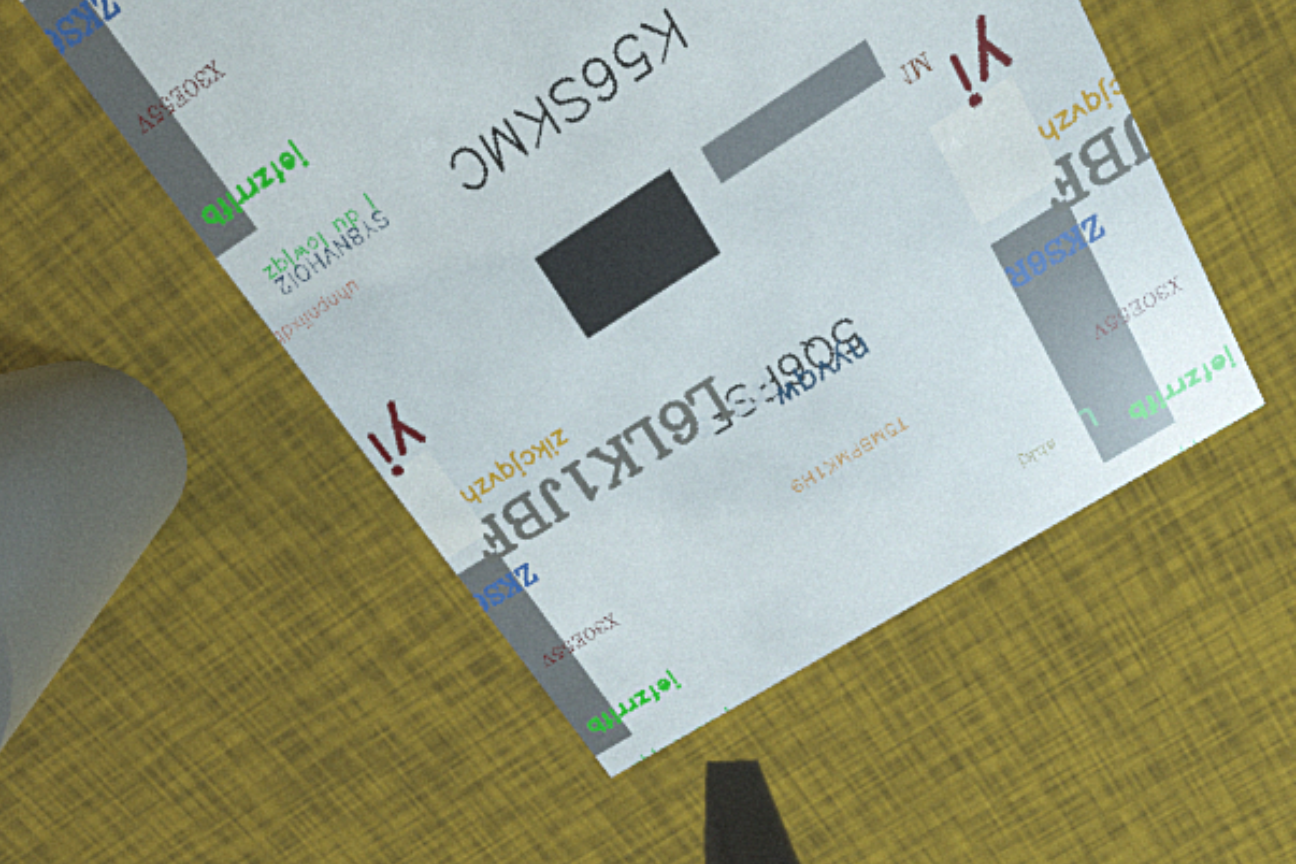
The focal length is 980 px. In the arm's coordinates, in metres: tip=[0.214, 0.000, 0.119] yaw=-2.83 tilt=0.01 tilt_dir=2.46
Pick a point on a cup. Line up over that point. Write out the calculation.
Cup: at (24, 542)
Where the gripper would land: (445, 420)
Error right in the picture ~ -0.063 m
Error up in the picture ~ 0.003 m
Picture right, in the arm's axes = (cos(yaw), sin(yaw)) = (cos(-2.83), sin(-2.83)) = (-0.952, -0.307)
Picture up, in the arm's axes = (-sin(yaw), cos(yaw)) = (0.307, -0.952)
Move = error right * picture right + error up * picture up = -0.063 * (-0.952, -0.307) + 0.003 * (0.307, -0.952) = (0.061, 0.016) m
New position = tip + move = (0.214, 0.000) + (0.061, 0.016) = (0.275, 0.016) m
Distance to move = sqrt(0.061**2 + 0.016**2) = 0.063 m
Lined up already (within 0.02 m)? 0.063 >= 0.02, so no
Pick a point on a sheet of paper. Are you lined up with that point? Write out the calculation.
Sheet of paper: at (665, 248)
Where the gripper would land: (445, 420)
Error right in the picture ~ 0.057 m
Error up in the picture ~ 0.045 m
Picture right, in the arm's axes = (cos(yaw), sin(yaw)) = (cos(-2.83), sin(-2.83)) = (-0.952, -0.307)
Picture up, in the arm's axes = (-sin(yaw), cos(yaw)) = (0.307, -0.952)
Move = error right * picture right + error up * picture up = 0.057 * (-0.952, -0.307) + 0.045 * (0.307, -0.952) = (-0.040, -0.060) m
New position = tip + move = (0.214, 0.000) + (-0.040, -0.060) = (0.174, -0.060) m
Distance to move = sqrt((-0.040)**2 + (-0.060)**2) = 0.072 m
Lined up (within 0.02 m)? 0.072 >= 0.02, so no
